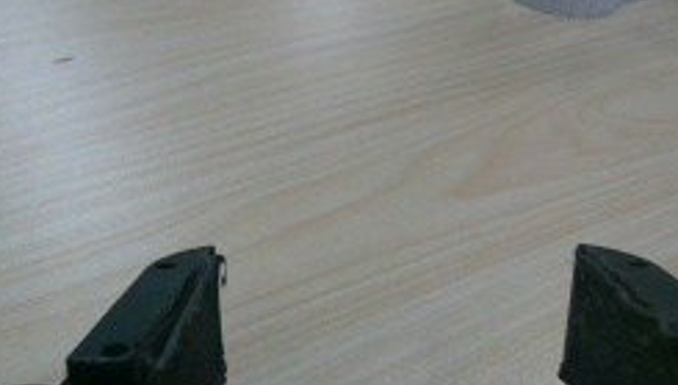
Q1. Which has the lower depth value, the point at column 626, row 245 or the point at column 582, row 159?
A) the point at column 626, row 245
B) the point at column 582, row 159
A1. A) the point at column 626, row 245

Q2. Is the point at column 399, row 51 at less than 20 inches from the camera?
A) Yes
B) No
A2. A) Yes

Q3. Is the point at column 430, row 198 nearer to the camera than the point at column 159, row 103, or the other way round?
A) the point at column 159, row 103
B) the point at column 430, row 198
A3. B) the point at column 430, row 198

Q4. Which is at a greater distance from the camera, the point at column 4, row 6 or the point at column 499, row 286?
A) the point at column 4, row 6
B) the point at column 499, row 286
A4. A) the point at column 4, row 6

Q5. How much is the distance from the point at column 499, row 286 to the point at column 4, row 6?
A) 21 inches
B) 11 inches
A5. B) 11 inches

